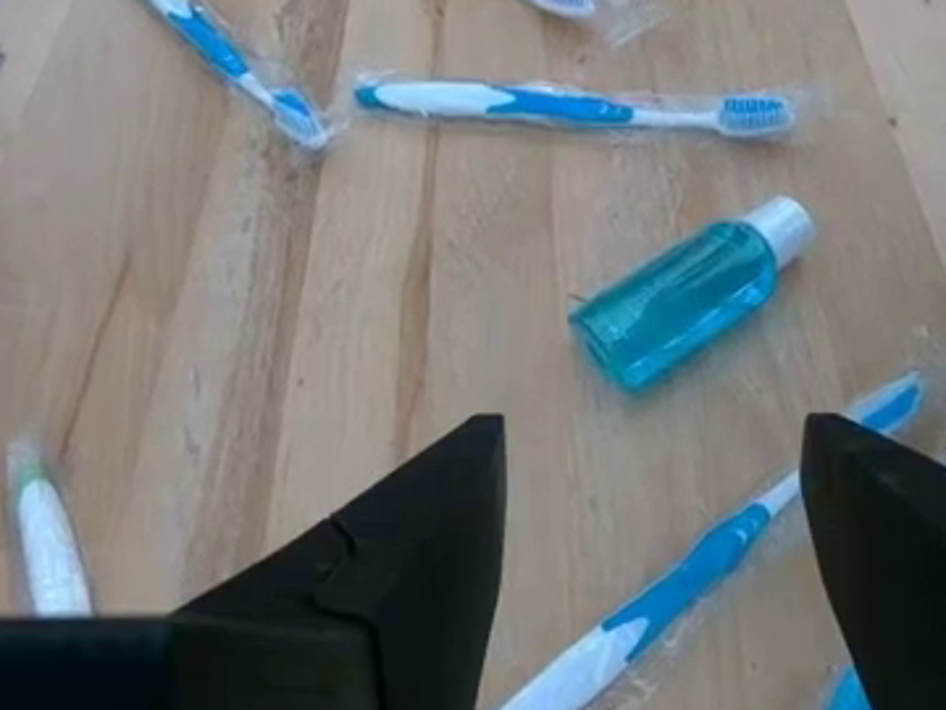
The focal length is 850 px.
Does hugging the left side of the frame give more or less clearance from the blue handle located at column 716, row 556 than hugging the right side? more
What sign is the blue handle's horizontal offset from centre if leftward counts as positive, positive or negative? negative
